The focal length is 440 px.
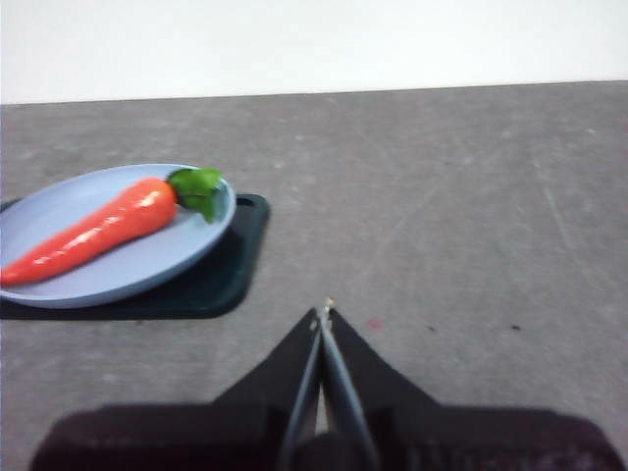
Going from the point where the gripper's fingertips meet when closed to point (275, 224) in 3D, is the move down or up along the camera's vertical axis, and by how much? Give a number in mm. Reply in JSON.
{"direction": "up", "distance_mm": 39}

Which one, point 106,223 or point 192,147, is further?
point 192,147

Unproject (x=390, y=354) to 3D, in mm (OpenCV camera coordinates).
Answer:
(41, 72, 266)

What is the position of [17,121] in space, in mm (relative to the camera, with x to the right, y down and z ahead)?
(-456, -169, 663)

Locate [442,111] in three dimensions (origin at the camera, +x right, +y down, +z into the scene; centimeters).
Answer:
(16.7, -17.1, 61.7)

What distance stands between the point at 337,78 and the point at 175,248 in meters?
0.46

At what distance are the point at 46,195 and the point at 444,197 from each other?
1.175ft

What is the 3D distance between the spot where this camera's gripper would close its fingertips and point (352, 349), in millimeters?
24

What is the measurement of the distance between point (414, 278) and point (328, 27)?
1.593ft

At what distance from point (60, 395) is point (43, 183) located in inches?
12.33

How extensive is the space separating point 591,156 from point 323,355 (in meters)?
0.47

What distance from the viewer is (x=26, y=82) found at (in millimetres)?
721

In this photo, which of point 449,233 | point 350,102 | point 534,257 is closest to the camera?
point 534,257

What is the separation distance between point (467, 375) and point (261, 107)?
525 mm

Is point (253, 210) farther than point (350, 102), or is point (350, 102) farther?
point (350, 102)

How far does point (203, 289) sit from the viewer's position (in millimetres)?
313

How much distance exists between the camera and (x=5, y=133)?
62.0cm

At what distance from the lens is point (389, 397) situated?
0.08 m

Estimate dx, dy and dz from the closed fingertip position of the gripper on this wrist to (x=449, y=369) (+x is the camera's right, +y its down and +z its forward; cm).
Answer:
(7.3, 4.8, 13.2)

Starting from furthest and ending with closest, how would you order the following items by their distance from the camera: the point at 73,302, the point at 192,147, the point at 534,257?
1. the point at 192,147
2. the point at 534,257
3. the point at 73,302

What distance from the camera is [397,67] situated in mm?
691

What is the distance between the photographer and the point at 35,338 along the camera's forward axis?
0.956 ft

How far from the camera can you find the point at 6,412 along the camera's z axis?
24.5 centimetres

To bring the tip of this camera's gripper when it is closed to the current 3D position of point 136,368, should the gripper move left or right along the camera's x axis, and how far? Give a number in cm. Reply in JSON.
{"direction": "left", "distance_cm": 11.2}

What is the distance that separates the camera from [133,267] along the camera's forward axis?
1.098 feet

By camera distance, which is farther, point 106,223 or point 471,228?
point 471,228

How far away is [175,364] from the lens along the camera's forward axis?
0.27m
